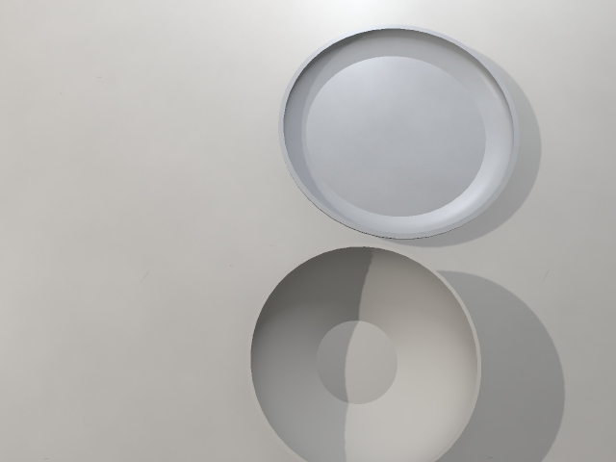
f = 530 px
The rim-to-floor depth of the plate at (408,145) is 0.013 metres.
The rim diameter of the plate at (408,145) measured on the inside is 0.171 metres.
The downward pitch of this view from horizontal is 72 degrees.
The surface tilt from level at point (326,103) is 0 degrees.
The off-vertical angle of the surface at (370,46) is 65 degrees.
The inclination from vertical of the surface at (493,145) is 70 degrees.
